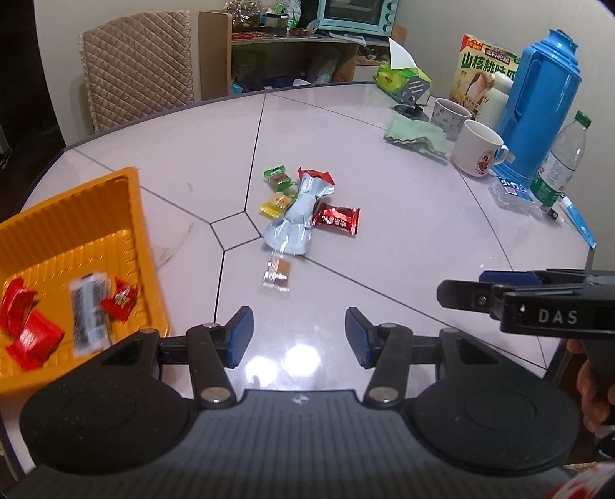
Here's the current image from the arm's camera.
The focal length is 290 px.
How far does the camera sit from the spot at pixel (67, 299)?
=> approx. 232 mm
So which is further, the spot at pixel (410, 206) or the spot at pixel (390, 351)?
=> the spot at pixel (410, 206)
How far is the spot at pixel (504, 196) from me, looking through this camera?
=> approx. 401 mm
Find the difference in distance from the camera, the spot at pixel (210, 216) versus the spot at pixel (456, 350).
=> approx. 256 mm
